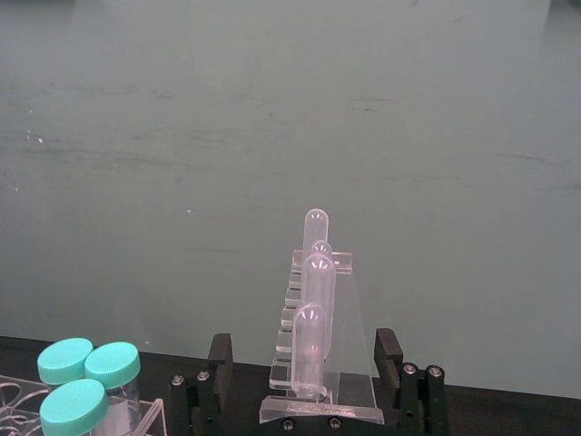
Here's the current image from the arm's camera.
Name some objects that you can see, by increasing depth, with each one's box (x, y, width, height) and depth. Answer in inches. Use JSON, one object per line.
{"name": "clear plastic test tube", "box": [291, 304, 35, 97], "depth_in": 4.5}
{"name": "clear plastic test tube", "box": [301, 253, 35, 106], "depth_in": 4.9}
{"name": "vial with turquoise cap", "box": [32, 379, 76, 57], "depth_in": 8.0}
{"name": "vial with turquoise cap", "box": [84, 342, 58, 94], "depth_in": 9.3}
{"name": "vial with turquoise cap", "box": [37, 338, 57, 53], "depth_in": 9.4}

